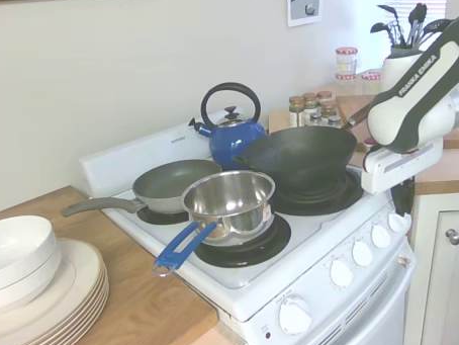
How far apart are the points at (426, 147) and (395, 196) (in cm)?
11.9
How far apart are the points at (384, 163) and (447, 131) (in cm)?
14.4
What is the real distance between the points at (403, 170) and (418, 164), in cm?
4.0
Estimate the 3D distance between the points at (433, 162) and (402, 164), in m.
0.093
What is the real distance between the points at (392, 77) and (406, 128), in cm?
14.5
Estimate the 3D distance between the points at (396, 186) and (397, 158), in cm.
7.4
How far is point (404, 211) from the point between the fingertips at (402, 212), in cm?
1.7
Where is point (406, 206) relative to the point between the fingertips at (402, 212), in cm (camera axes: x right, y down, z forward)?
0.3, -1.6, -1.6
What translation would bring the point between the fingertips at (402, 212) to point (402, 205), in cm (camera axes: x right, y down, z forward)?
-0.9, -1.9, -2.7
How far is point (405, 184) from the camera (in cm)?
80.3
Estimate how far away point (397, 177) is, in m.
0.770
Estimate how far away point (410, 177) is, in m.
0.804
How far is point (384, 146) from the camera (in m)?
0.622
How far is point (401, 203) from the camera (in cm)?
81.6
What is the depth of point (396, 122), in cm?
58.6
